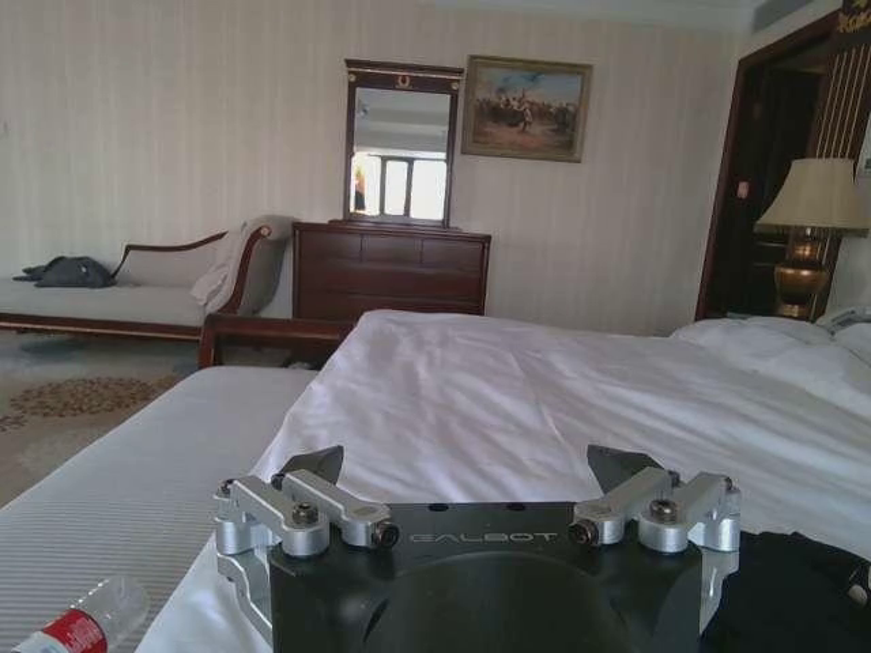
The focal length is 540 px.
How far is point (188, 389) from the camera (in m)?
1.419
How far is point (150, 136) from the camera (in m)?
3.397
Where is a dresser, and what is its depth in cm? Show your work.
Location: (355, 268)
Endpoints: (294, 270), (486, 270)
Span in pixels = 486 − 294 = 192 px
True span ≈ 112.9 cm
Depth = focal length × true span / span in pixels = 540 × 112.9 / 192 = 317.5 cm
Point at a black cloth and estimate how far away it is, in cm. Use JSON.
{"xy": [787, 601], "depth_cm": 46.1}
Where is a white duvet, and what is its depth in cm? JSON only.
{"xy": [445, 407], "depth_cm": 92.1}
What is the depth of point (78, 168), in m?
3.417
